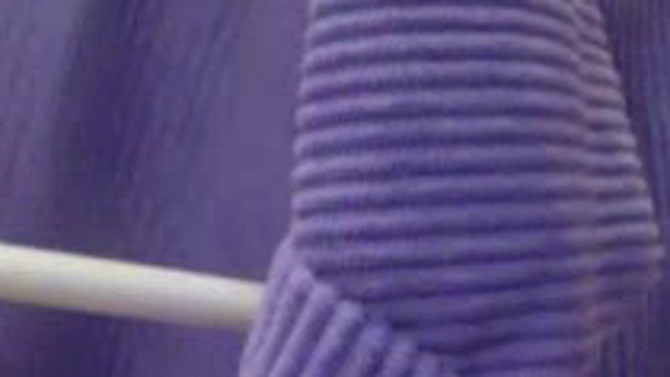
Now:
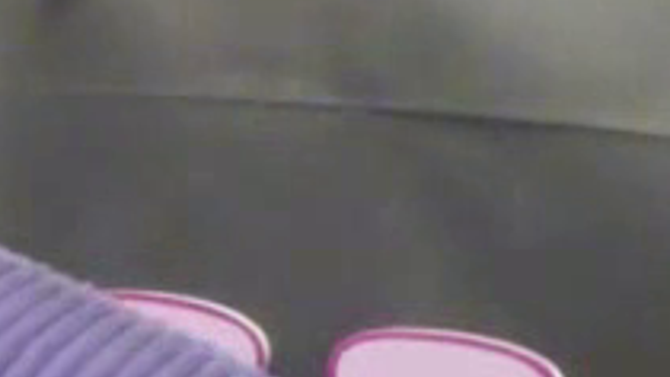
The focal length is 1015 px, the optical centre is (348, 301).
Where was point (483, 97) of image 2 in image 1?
out of view
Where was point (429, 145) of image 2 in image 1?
out of view
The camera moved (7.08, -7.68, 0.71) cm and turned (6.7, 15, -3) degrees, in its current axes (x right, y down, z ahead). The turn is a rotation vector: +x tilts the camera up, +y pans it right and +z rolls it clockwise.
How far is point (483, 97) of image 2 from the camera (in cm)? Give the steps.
In image 1: out of view, so can't triangulate
Depth ≈ 53.7 cm
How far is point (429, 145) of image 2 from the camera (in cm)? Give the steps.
In image 1: out of view, so can't triangulate
Depth ≈ 53.9 cm
